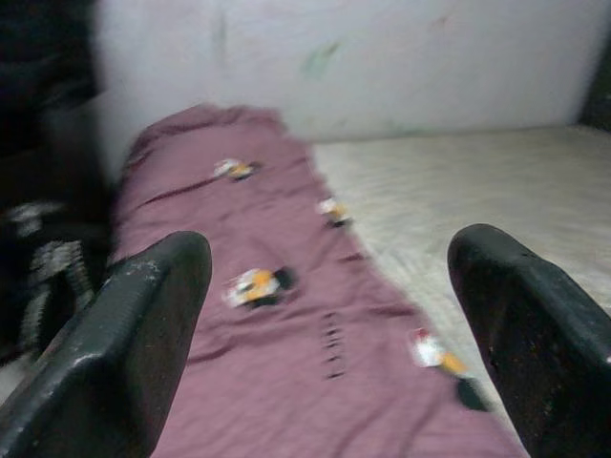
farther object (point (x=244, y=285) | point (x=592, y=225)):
Point (x=592, y=225)
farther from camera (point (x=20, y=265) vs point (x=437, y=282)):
Point (x=20, y=265)
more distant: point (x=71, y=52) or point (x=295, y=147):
Point (x=295, y=147)
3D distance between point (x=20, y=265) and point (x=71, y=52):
0.511 m
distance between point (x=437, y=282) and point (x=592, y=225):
0.480 m
